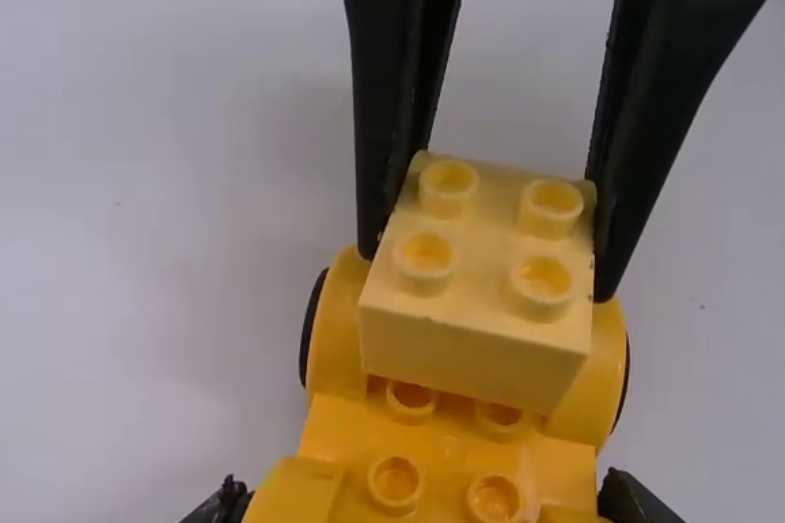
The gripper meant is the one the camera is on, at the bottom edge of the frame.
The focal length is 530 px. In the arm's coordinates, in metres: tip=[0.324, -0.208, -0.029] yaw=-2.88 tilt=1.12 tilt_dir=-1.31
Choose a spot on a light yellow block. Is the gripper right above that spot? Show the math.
Light yellow block: at (482, 273)
Spot straight below the gripper: (402, 511)
Offset right in the picture: about 0.013 m
Offset up in the picture: about 0.024 m
Picture right, in the arm's axes = (cos(yaw), sin(yaw)) = (cos(-2.88), sin(-2.88)) = (-0.966, -0.259)
Picture up, in the arm's axes = (-sin(yaw), cos(yaw)) = (0.259, -0.966)
Move = offset right * picture right + offset up * picture up = 0.013 * (-0.966, -0.259) + 0.024 * (0.259, -0.966) = (-0.006, -0.027) m
Target = tip + move = (0.324, -0.208) + (-0.006, -0.027) = (0.318, -0.235) m
Distance to move = sqrt((-0.006)^2 + (-0.027)^2) = 0.028 m
Lined up (within 0.02 m)? 0.028 >= 0.02, so no
